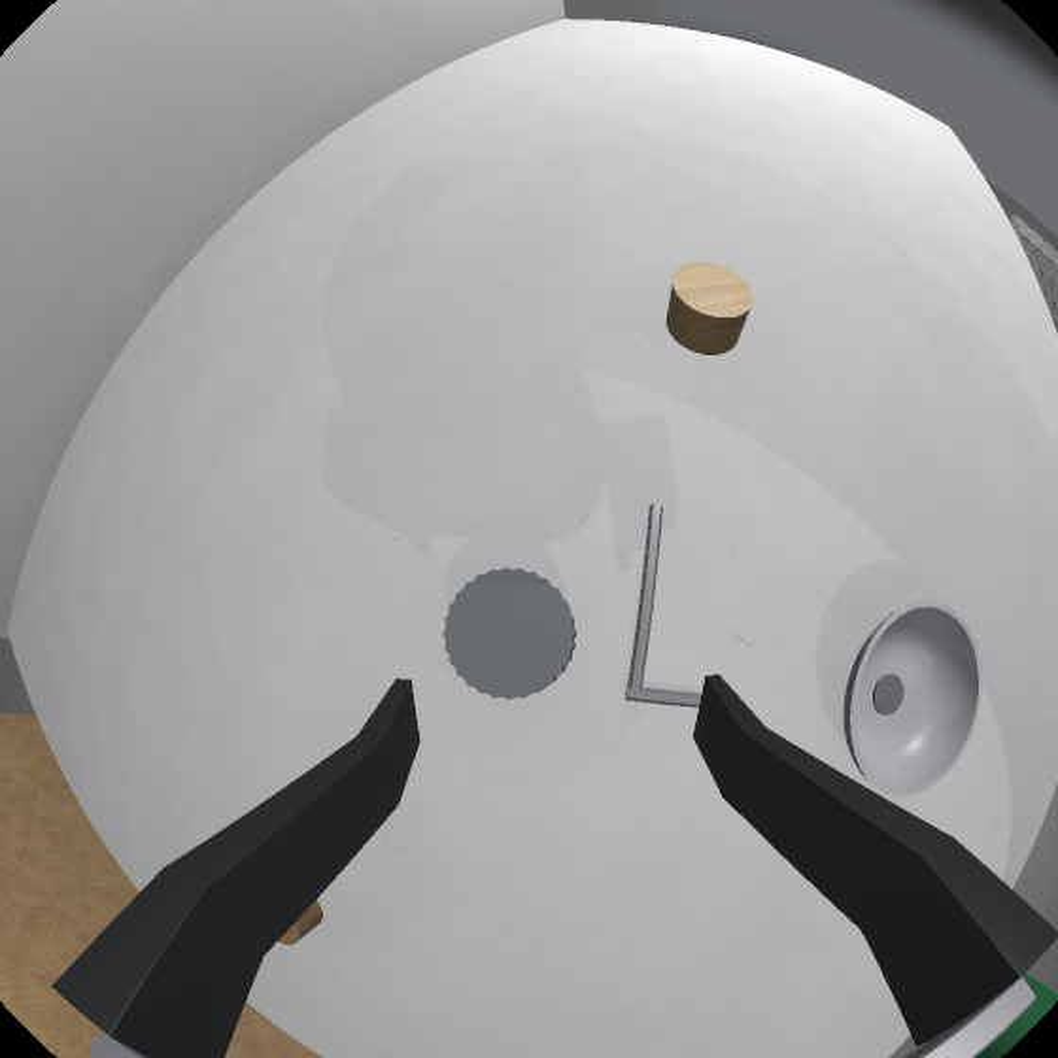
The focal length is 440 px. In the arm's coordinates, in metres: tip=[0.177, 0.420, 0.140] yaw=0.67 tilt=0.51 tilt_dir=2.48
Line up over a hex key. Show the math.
Hex key: pixel (645, 626)
Where the gripper would land: (571, 690)
Gap right in the image: about 0.031 m
Gap up in the image: about 0.026 m
Image right, in the arm's axes = (cos(yaw), sin(yaw)) = (cos(0.67), sin(0.67)) = (0.784, 0.621)
Image up, in the arm's axes = (-sin(yaw), cos(yaw)) = (-0.621, 0.784)
Move = gap right * image right + gap up * image up = 0.031 * (0.784, 0.621) + 0.026 * (-0.621, 0.784) = (0.008, 0.040) m
New position = tip + move = (0.177, 0.420) + (0.008, 0.040) = (0.185, 0.460) m
Distance to move = sqrt(0.008^2 + 0.040^2) = 0.041 m
Lined up before moving (within 0.02 m)? 0.041 >= 0.02, so no
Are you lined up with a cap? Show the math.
Cap: pixel (509, 633)
Where the gripper would land: (571, 690)
Gap right in the image: about -0.022 m
Gap up in the image: about 0.024 m
Image right, in the arm's axes = (cos(yaw), sin(yaw)) = (cos(0.67), sin(0.67)) = (0.784, 0.621)
Image up, in the arm's axes = (-sin(yaw), cos(yaw)) = (-0.621, 0.784)
Move = gap right * image right + gap up * image up = -0.022 * (0.784, 0.621) + 0.024 * (-0.621, 0.784) = (-0.032, 0.005) m
New position = tip + move = (0.177, 0.420) + (-0.032, 0.005) = (0.145, 0.425) m
Distance to move = sqrt((-0.032)^2 + 0.005^2) = 0.032 m
Lined up (within 0.02 m)? 0.032 >= 0.02, so no
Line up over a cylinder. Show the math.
Cylinder: pixel (707, 308)
Where the gripper would land: (571, 690)
Gap right in the image: about 0.074 m
Gap up in the image: about 0.174 m
Image right, in the arm's axes = (cos(yaw), sin(yaw)) = (cos(0.67), sin(0.67)) = (0.784, 0.621)
Image up, in the arm's axes = (-sin(yaw), cos(yaw)) = (-0.621, 0.784)
Move = gap right * image right + gap up * image up = 0.074 * (0.784, 0.621) + 0.174 * (-0.621, 0.784) = (-0.050, 0.182) m
New position = tip + move = (0.177, 0.420) + (-0.050, 0.182) = (0.127, 0.602) m
Distance to move = sqrt((-0.050)^2 + 0.182^2) = 0.189 m
Lined up before moving (within 0.02 m)? 0.189 >= 0.02, so no
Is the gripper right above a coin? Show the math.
Coin: pixel (888, 694)
Where the gripper would land: (571, 690)
Gap right in the image: about 0.154 m
Gap up in the image: about -0.016 m
Image right, in the arm's axes = (cos(yaw), sin(yaw)) = (cos(0.67), sin(0.67)) = (0.784, 0.621)
Image up, in the arm's axes = (-sin(yaw), cos(yaw)) = (-0.621, 0.784)
Move = gap right * image right + gap up * image up = 0.154 * (0.784, 0.621) + (-0.016) * (-0.621, 0.784) = (0.131, 0.083) m
New position = tip + move = (0.177, 0.420) + (0.131, 0.083) = (0.308, 0.503) m
Distance to move = sqrt(0.131^2 + 0.083^2) = 0.155 m
Lined up (within 0.02 m)? 0.155 >= 0.02, so no
